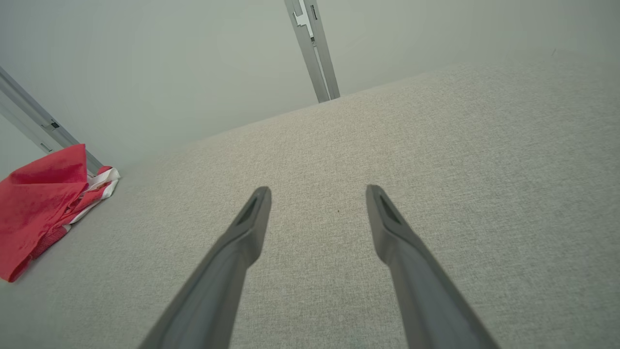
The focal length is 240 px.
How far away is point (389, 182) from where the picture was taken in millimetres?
260

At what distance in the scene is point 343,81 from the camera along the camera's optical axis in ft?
2.486

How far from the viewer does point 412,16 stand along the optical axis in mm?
626

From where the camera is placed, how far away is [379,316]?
0.594ft

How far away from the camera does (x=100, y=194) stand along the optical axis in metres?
0.465

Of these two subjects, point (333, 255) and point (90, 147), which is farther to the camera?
point (90, 147)

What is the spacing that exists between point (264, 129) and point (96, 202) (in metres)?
0.375

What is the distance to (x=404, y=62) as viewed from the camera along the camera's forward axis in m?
0.705

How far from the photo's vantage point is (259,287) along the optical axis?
0.225 m

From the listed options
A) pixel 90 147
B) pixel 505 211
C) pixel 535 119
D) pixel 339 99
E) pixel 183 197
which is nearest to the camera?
pixel 505 211

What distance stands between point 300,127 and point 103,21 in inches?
29.07

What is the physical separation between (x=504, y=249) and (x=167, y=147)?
1.062m

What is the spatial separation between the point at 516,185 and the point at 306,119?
1.036ft

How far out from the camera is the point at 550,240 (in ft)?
0.575

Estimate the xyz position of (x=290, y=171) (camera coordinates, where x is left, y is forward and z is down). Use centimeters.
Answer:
(2.6, 32.8, -0.3)

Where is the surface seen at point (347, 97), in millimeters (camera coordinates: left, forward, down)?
(-76, 474, -151)

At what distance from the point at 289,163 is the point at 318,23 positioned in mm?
512

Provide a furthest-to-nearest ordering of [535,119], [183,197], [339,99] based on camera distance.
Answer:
[339,99]
[183,197]
[535,119]

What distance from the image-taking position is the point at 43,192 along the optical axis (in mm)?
420

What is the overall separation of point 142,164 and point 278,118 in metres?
0.350

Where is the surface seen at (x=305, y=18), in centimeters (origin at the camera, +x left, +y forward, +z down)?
(1.1, 64.8, -42.7)

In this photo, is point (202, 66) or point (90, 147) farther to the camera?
point (90, 147)

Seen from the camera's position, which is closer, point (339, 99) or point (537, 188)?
point (537, 188)
